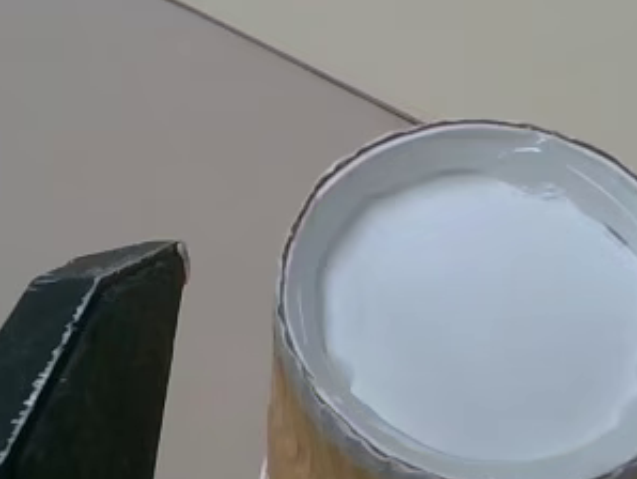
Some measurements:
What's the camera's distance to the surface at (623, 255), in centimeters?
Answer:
9.3cm
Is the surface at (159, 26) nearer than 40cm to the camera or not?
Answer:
yes
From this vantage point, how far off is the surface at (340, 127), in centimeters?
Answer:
23.4cm
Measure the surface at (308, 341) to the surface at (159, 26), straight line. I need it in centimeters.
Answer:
19.1cm
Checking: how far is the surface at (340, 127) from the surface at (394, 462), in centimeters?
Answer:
16.2cm
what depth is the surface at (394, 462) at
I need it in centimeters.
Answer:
8.0cm
